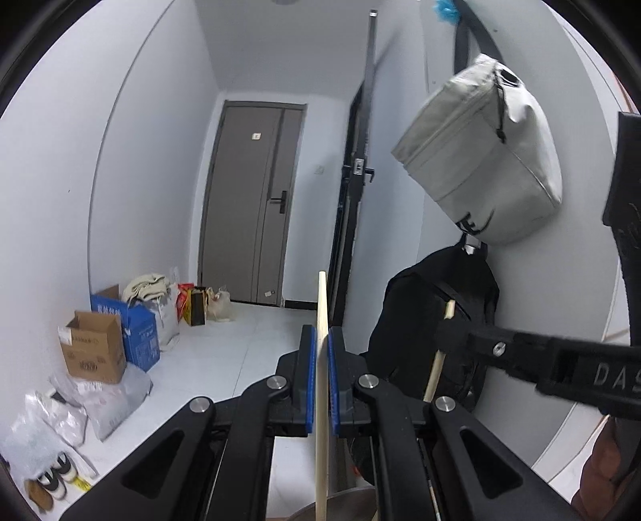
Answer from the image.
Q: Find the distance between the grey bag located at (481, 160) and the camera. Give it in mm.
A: approximately 214 mm
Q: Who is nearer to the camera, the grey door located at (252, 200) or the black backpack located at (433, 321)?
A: the black backpack
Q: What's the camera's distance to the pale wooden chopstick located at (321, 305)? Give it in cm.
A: approximately 14.3 cm
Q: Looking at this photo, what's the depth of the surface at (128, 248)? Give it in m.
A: approximately 1.130 m
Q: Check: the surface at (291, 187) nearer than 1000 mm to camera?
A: nope
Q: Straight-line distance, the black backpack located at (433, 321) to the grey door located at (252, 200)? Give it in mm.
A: approximately 2215 mm
